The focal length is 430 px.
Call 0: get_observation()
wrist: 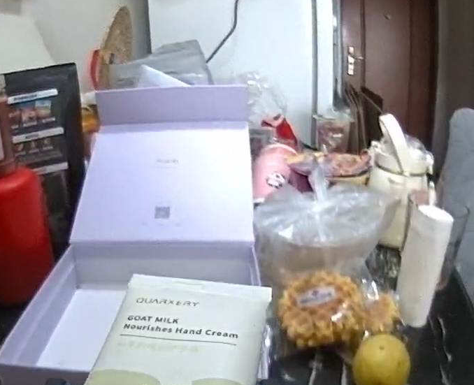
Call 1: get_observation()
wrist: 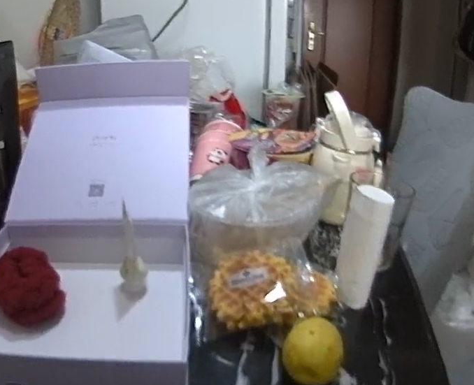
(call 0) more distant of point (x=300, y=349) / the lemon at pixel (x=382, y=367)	point (x=300, y=349)
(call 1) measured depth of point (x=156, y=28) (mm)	1103
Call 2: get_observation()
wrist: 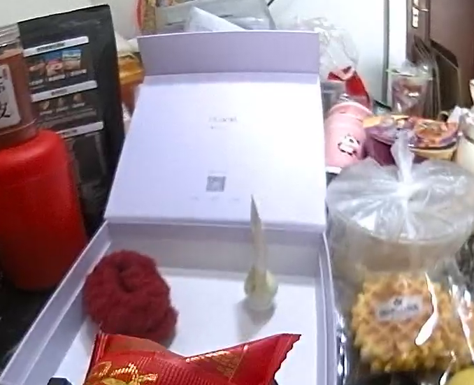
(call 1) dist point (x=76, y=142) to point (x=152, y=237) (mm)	177
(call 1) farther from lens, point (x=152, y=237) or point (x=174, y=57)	point (x=174, y=57)
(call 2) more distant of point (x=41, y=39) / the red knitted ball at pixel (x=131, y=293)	point (x=41, y=39)
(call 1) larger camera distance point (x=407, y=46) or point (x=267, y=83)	point (x=407, y=46)
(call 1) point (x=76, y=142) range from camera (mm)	546
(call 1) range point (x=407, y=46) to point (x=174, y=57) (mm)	3258
